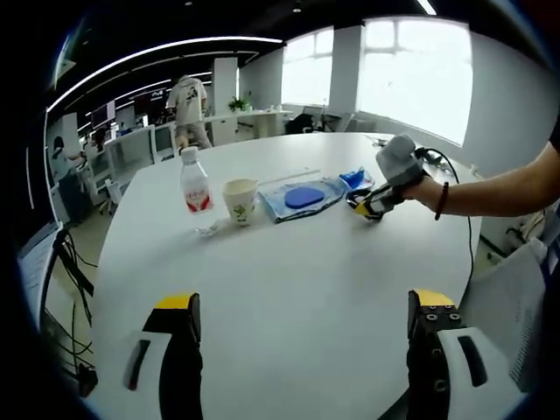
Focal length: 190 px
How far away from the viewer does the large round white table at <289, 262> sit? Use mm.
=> Roughly 304 mm.
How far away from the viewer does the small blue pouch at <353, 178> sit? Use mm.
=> Roughly 535 mm.
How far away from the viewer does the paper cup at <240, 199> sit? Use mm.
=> Roughly 333 mm.
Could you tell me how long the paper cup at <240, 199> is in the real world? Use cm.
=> Roughly 9.4 cm.
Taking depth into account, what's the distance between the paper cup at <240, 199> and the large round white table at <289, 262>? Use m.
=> Roughly 0.146 m.
